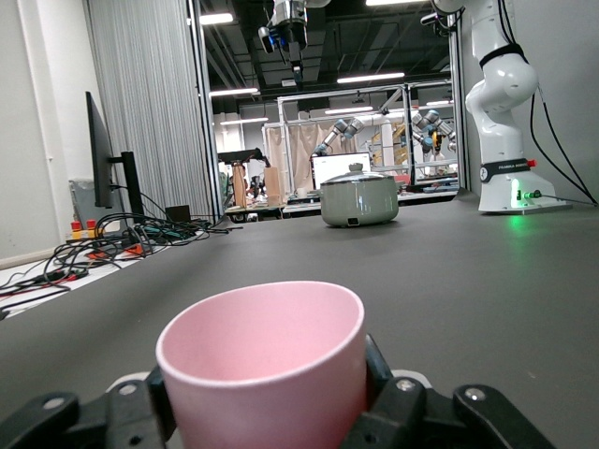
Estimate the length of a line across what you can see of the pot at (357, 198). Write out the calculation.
Actual size ~ 23.2 cm
Opposite edges: (321, 198), (396, 190)
Size in the image = sqrt((396 - 321)**2 + (198 - 190)**2) = 75 px
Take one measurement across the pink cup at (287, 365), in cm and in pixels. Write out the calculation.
Actual size ~ 6.5 cm
Opposite edges: (159, 365), (365, 365)
Size in the image = 365 - 159 = 206 px
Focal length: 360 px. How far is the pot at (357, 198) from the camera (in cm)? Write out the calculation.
Distance = focal length * actual size / size in the image = 360 * 23.2 / 75 = 111.4 cm
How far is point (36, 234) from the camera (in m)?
2.344
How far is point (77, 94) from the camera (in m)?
2.506
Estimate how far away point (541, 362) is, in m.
0.236
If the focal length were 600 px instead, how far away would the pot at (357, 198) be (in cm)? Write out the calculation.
Distance = focal length * actual size / size in the image = 600 * 23.2 / 75 = 185.6 cm
